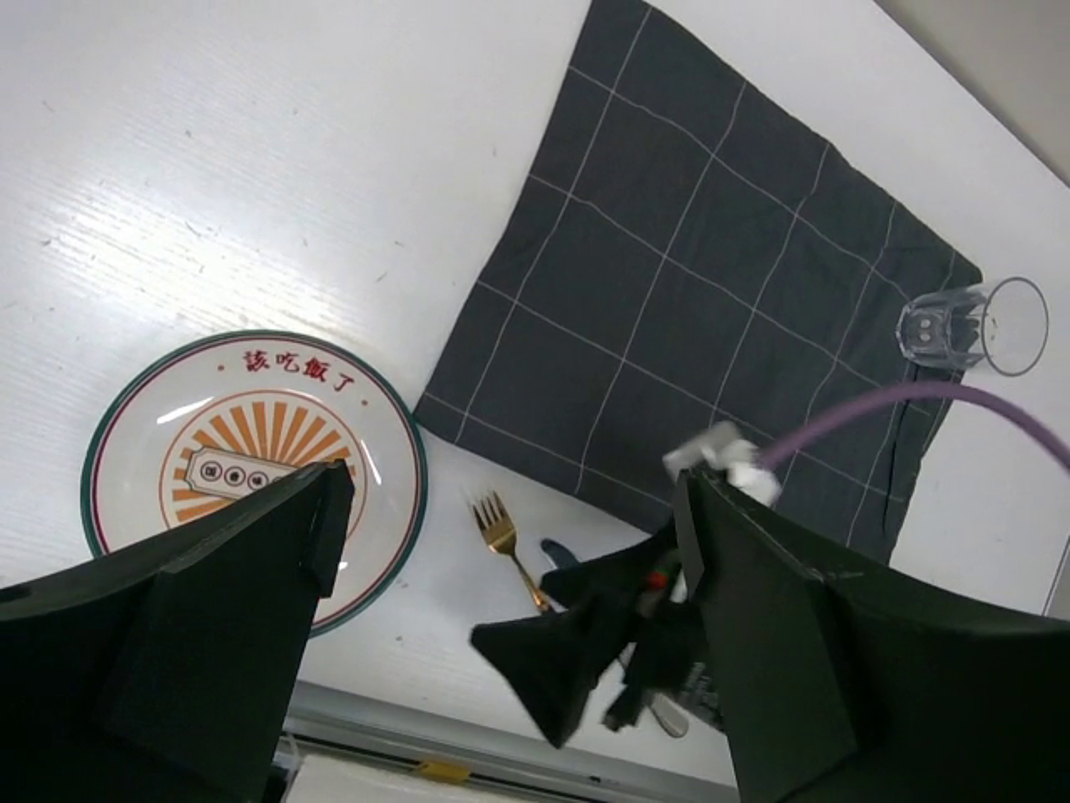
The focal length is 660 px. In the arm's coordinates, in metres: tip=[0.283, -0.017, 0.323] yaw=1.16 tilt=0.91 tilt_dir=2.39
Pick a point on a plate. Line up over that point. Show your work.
Plate: at (239, 409)
Where the gripper would land: (346, 412)
Offset right in the picture: about -0.065 m
Offset up in the picture: about 0.003 m
Picture right, in the arm's axes = (cos(yaw), sin(yaw)) = (cos(1.16), sin(1.16)) = (0.399, 0.917)
Picture up, in the arm's axes = (-sin(yaw), cos(yaw)) = (-0.917, 0.399)
Move = offset right * picture right + offset up * picture up = -0.065 * (0.399, 0.917) + 0.003 * (-0.917, 0.399) = (-0.029, -0.058) m
Target = tip + move = (0.283, -0.017) + (-0.029, -0.058) = (0.254, -0.075) m
Length of the move = sqrt((-0.029)^2 + (-0.058)^2) = 0.065 m
Lined up already (within 0.02 m)? 0.065 >= 0.02, so no
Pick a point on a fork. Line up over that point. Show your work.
Fork: at (495, 526)
Where the gripper would land: (346, 412)
Offset right in the picture: about 0.106 m
Offset up in the picture: about -0.085 m
Picture right, in the arm's axes = (cos(yaw), sin(yaw)) = (cos(1.16), sin(1.16)) = (0.399, 0.917)
Picture up, in the arm's axes = (-sin(yaw), cos(yaw)) = (-0.917, 0.399)
Move = offset right * picture right + offset up * picture up = 0.106 * (0.399, 0.917) + (-0.085) * (-0.917, 0.399) = (0.120, 0.063) m
Target = tip + move = (0.283, -0.017) + (0.120, 0.063) = (0.403, 0.046) m
Length of the move = sqrt(0.120^2 + 0.063^2) = 0.136 m
Lined up already (within 0.02 m)? 0.136 >= 0.02, so no
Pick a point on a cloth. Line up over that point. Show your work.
Cloth: at (696, 268)
Where the gripper would land: (346, 412)
Offset right in the picture: about 0.270 m
Offset up in the picture: about 0.111 m
Picture right, in the arm's axes = (cos(yaw), sin(yaw)) = (cos(1.16), sin(1.16)) = (0.399, 0.917)
Picture up, in the arm's axes = (-sin(yaw), cos(yaw)) = (-0.917, 0.399)
Move = offset right * picture right + offset up * picture up = 0.270 * (0.399, 0.917) + 0.111 * (-0.917, 0.399) = (0.006, 0.292) m
Target = tip + move = (0.283, -0.017) + (0.006, 0.292) = (0.289, 0.275) m
Length of the move = sqrt(0.006^2 + 0.292^2) = 0.292 m
Lined up already (within 0.02 m)? 0.292 >= 0.02, so no
